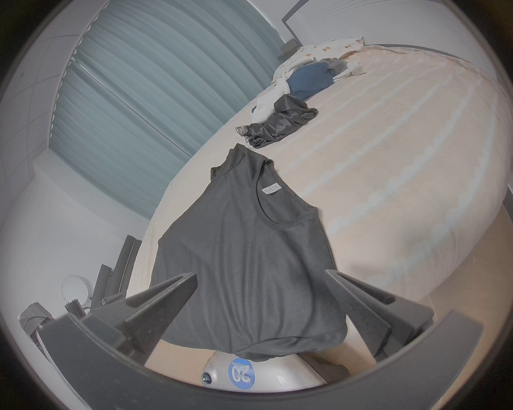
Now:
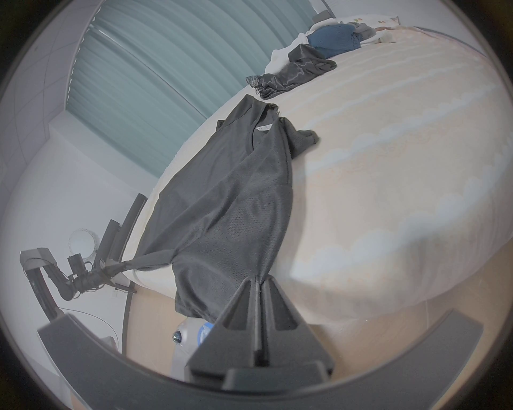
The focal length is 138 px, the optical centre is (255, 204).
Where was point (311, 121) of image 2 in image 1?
[311, 185]
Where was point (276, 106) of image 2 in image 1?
[271, 162]
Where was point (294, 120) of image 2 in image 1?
[294, 182]
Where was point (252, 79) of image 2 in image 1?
[241, 128]
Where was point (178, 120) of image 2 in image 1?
[162, 160]
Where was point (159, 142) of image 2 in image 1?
[145, 182]
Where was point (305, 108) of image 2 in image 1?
[301, 168]
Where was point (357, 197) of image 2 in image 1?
[357, 258]
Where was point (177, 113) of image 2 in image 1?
[161, 152]
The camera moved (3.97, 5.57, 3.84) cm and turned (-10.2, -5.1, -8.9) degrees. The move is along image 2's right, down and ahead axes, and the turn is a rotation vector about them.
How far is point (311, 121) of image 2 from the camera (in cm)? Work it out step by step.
Match in image 1: (311, 185)
Lens distortion: too large to triangulate
Depth ~ 15.2 cm
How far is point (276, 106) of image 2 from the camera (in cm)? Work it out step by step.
Match in image 1: (271, 162)
Lens distortion: too large to triangulate
Depth ~ 24.1 cm
